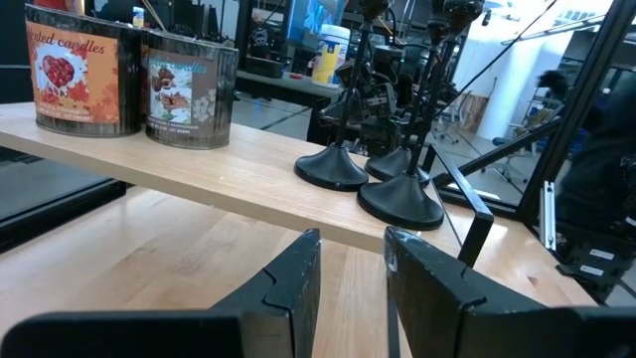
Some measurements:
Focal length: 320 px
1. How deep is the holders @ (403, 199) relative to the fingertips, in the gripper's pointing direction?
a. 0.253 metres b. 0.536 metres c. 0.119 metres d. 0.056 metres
c. 0.119 metres
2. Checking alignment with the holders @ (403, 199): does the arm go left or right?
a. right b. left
a. right
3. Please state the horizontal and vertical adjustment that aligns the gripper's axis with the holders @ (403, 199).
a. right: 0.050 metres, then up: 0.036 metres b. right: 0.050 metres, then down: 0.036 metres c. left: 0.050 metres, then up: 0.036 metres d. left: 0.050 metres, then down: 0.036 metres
b. right: 0.050 metres, then down: 0.036 metres
